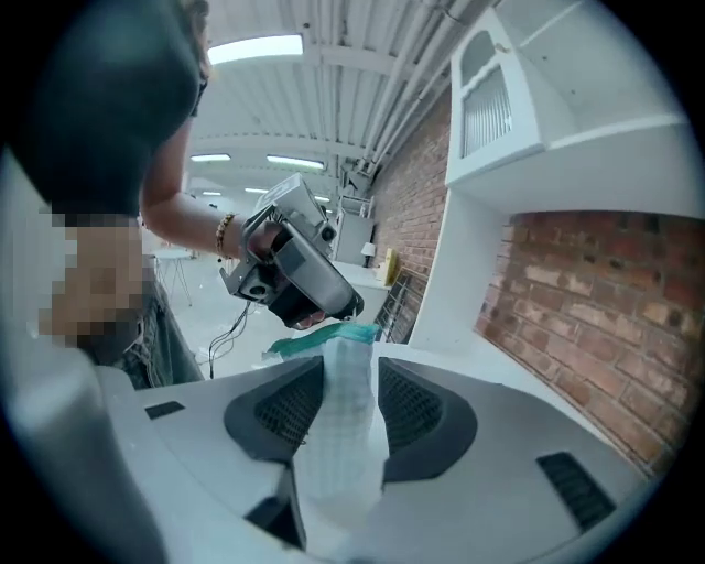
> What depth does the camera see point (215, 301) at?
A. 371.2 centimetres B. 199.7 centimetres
B. 199.7 centimetres
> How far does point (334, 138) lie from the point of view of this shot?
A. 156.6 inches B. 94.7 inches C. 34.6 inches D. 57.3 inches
B. 94.7 inches
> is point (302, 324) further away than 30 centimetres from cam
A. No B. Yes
A. No
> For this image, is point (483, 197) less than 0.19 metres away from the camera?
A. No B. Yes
A. No
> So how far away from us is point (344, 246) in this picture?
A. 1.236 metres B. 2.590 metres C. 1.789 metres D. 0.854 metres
B. 2.590 metres
